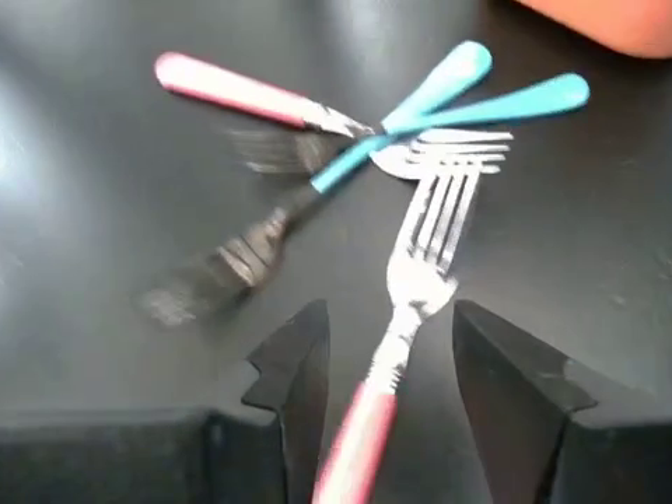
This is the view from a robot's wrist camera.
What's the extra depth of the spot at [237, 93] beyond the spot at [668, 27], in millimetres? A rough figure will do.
55
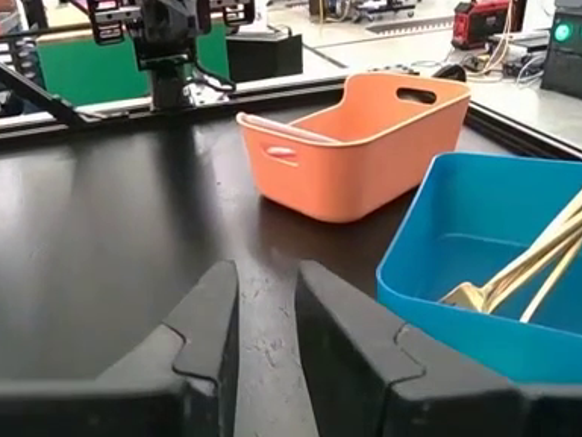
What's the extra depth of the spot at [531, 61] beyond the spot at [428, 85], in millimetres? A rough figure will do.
3464
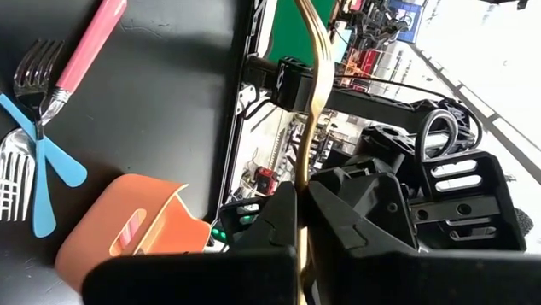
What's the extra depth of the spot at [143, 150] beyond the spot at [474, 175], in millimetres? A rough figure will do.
192
